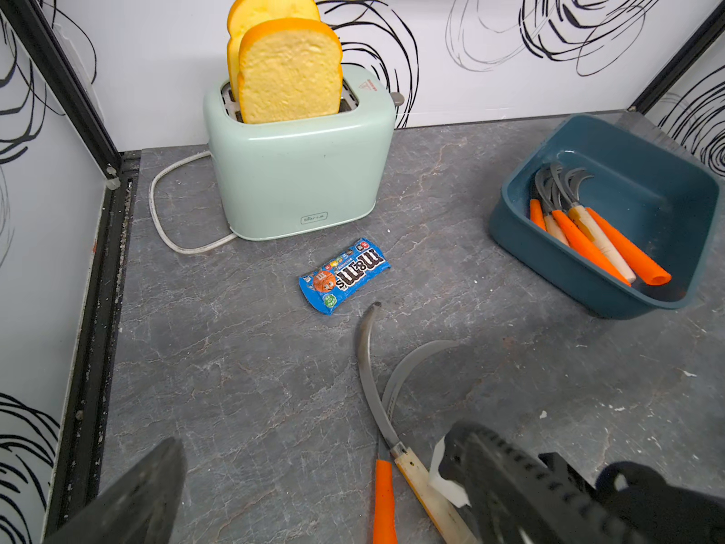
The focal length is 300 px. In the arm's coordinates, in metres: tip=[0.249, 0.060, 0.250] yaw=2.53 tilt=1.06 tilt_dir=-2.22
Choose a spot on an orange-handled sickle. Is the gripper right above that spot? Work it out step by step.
Orange-handled sickle: at (385, 522)
Where the gripper would land: (307, 476)
Error right in the image ~ 0.072 m
Error up in the image ~ -0.034 m
Image right, in the arm's axes = (cos(yaw), sin(yaw)) = (cos(2.53), sin(2.53)) = (-0.819, 0.574)
Image up, in the arm's axes = (-sin(yaw), cos(yaw)) = (-0.574, -0.819)
Move = error right * image right + error up * image up = 0.072 * (-0.819, 0.574) + (-0.034) * (-0.574, -0.819) = (-0.039, 0.069) m
Target = tip + move = (0.249, 0.060) + (-0.039, 0.069) = (0.210, 0.129) m
Length of the move = sqrt((-0.039)**2 + 0.069**2) = 0.079 m
Lined up (within 0.02 m)? 0.079 >= 0.02, so no
